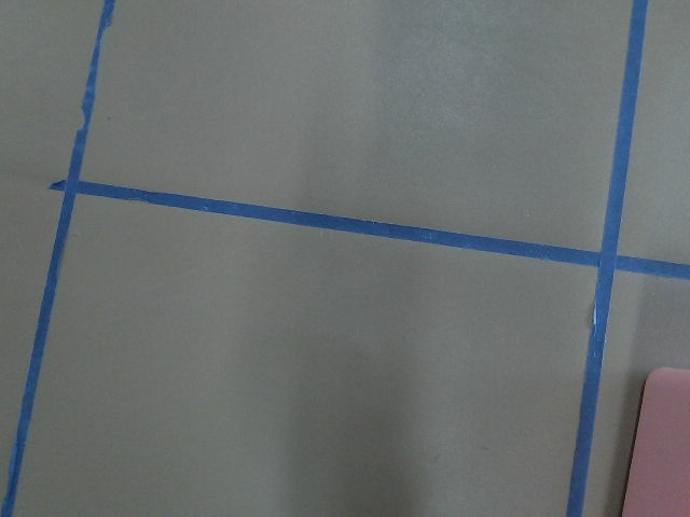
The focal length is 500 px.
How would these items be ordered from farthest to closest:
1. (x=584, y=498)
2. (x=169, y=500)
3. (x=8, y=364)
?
(x=8, y=364) > (x=169, y=500) > (x=584, y=498)

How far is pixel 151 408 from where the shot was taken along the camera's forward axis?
1.207ft

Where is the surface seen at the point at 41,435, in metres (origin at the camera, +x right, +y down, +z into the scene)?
(-0.232, 0.136, 0.377)

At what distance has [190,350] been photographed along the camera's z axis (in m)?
0.368

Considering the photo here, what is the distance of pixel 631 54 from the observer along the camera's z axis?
0.343 m

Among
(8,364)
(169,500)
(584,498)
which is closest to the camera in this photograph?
(584,498)

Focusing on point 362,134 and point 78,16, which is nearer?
point 362,134

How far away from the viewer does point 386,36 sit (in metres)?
0.367

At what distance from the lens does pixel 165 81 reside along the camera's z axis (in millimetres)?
386

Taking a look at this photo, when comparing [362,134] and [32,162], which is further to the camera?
[32,162]

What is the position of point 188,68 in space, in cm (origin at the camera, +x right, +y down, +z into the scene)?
(-12.2, -14.6, 38.5)

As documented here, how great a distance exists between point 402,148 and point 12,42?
33.3 centimetres

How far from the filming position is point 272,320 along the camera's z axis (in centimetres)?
36.2

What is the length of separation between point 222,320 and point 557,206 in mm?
251

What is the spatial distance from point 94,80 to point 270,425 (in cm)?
30.1

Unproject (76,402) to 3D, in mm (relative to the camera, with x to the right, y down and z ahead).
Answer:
(-204, 110, 376)

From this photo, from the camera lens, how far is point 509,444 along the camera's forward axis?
0.334 metres

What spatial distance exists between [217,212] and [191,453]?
6.98 inches

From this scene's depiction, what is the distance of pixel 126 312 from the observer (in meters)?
0.376

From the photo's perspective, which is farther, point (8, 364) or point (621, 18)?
point (8, 364)

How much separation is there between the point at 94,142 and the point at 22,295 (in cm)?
13.2

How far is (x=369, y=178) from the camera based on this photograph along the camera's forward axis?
36.0 centimetres

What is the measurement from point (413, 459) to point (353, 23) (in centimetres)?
31.7
